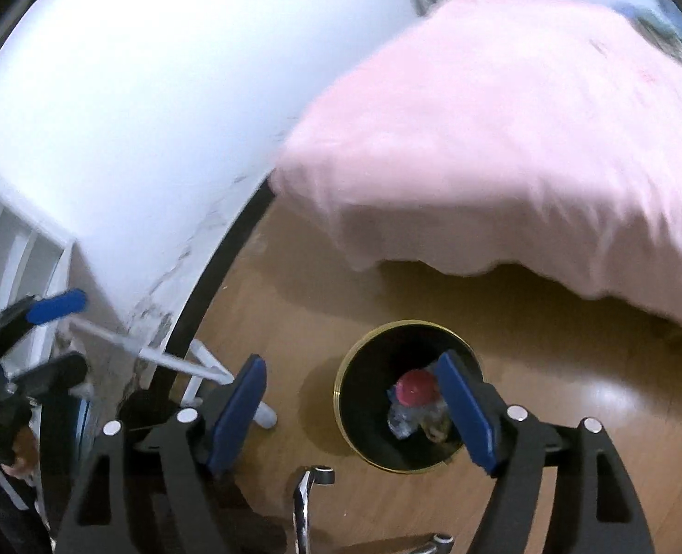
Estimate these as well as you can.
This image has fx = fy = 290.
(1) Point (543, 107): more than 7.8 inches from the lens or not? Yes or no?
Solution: yes
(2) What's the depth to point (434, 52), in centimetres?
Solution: 50.8 centimetres
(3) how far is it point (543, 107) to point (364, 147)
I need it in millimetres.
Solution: 316 millimetres
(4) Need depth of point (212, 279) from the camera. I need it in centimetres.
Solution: 104.4 centimetres
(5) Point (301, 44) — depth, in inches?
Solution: 39.3 inches
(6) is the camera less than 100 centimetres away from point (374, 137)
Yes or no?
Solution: yes
